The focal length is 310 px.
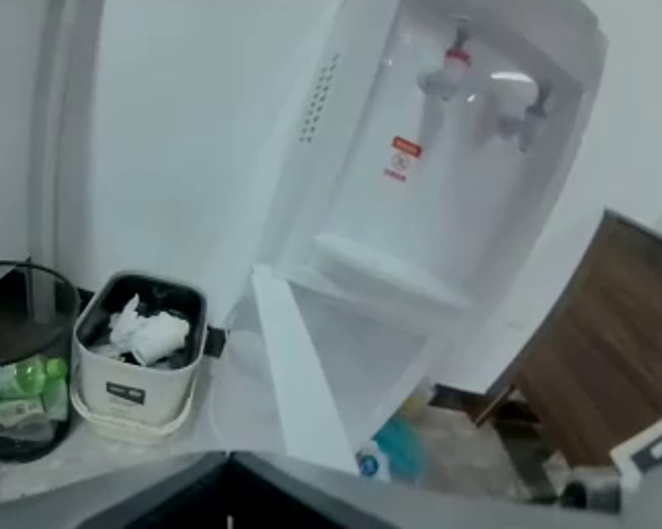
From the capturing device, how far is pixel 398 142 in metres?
0.333

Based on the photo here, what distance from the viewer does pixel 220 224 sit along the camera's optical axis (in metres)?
0.545

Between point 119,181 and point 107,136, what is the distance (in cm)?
8.5

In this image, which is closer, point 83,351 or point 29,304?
point 83,351

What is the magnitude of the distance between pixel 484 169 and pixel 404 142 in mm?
105

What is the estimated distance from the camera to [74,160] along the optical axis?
421mm

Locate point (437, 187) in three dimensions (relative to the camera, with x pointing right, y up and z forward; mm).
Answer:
(121, 85, 363)

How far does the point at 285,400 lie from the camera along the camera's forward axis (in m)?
0.181

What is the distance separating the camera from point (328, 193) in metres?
0.314

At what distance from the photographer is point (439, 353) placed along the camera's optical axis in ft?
1.557

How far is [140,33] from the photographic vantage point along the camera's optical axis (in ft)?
1.250

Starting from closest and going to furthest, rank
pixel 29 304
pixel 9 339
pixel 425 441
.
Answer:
1. pixel 9 339
2. pixel 29 304
3. pixel 425 441

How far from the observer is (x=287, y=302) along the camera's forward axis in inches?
11.69

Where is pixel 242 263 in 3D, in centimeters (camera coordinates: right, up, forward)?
(-16.8, 0.4, 58.8)

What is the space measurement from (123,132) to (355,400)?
600 millimetres

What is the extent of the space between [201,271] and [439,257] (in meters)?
0.422

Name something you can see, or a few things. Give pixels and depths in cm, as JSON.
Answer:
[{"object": "door", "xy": [302, 378], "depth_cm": 20.7}]

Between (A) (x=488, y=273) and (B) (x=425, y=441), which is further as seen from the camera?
(B) (x=425, y=441)
